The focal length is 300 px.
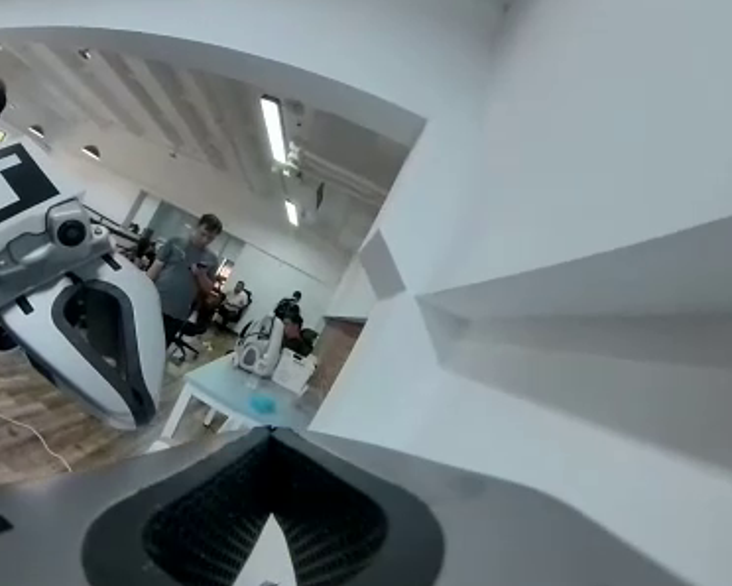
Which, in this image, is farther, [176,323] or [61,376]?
[176,323]

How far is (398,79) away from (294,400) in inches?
69.74

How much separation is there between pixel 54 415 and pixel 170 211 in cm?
468.2

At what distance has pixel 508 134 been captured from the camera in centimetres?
74.2

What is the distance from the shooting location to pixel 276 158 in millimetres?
3364

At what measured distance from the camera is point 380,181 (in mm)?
3051

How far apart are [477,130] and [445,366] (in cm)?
83.4

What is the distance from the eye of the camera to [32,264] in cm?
9.7

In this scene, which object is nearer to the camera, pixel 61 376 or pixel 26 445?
pixel 61 376

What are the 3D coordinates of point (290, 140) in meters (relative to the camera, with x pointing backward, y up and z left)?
(-2.905, 1.635, 0.733)

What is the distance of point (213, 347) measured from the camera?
4.325 meters

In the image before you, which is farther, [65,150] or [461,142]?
[65,150]

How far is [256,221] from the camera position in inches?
199.14

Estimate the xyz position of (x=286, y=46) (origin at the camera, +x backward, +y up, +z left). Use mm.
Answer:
(-992, 1018, 259)

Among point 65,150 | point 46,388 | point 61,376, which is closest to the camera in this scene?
point 61,376

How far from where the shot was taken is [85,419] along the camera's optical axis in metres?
1.226

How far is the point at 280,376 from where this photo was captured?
196.1 cm

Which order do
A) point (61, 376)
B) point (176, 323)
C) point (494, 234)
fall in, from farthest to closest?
point (176, 323) > point (494, 234) > point (61, 376)

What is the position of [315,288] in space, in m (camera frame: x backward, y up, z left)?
(-5.188, 0.087, 0.863)

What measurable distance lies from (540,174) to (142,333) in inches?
24.30

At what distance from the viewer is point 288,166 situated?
3.298 m

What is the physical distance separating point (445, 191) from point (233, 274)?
186.35 inches

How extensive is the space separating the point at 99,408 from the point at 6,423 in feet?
6.084
